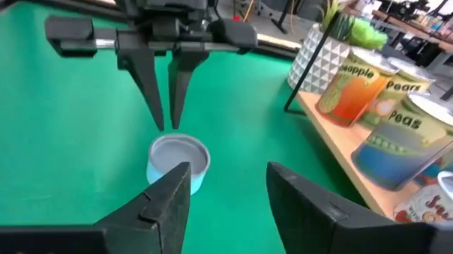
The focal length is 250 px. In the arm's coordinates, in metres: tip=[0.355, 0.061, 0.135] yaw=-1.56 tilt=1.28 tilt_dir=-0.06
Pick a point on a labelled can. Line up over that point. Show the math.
Labelled can: pixel (361, 78)
Spot straight below the gripper: below the image
Offset right in the image ≈ 0.193 m
Offset up in the image ≈ 0.224 m
Image right, in the arm's axes = (cos(yaw), sin(yaw)) = (cos(-1.56), sin(-1.56)) = (0.011, -1.000)
Image up, in the arm's axes = (-sin(yaw), cos(yaw)) = (1.000, 0.011)
Move = offset right × image right + offset up × image up = 0.193 × (0.011, -1.000) + 0.224 × (1.000, 0.011) = (0.226, -0.191) m
New position = tip + move = (0.355, 0.061) + (0.226, -0.191) = (0.581, -0.130) m
Length of the move = √(0.226² + (-0.191)²) = 0.296 m
Lined up to begin with (within 0.02 m)? 0.296 ≥ 0.02, so no
